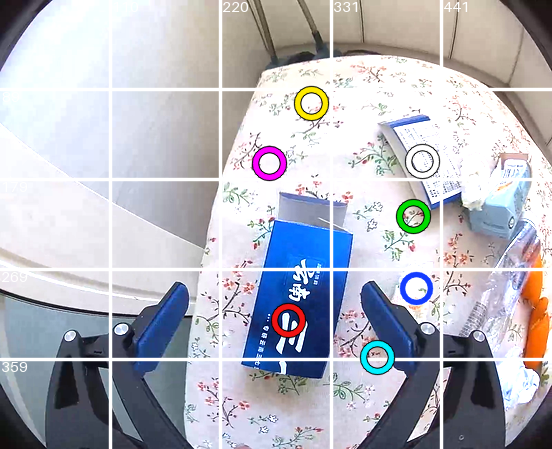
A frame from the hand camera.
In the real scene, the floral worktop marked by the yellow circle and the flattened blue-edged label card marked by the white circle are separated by 6.1 inches, point to point.
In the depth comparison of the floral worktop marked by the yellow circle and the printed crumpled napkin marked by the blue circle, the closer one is the printed crumpled napkin.
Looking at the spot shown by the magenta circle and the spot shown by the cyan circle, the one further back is the spot shown by the magenta circle.
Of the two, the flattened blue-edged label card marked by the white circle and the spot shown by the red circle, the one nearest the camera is the spot shown by the red circle.
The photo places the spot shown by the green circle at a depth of 6.5 inches.
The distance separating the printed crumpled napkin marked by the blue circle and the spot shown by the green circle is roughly 2.8 inches.
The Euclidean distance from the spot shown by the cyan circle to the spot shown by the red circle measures 3.6 inches.
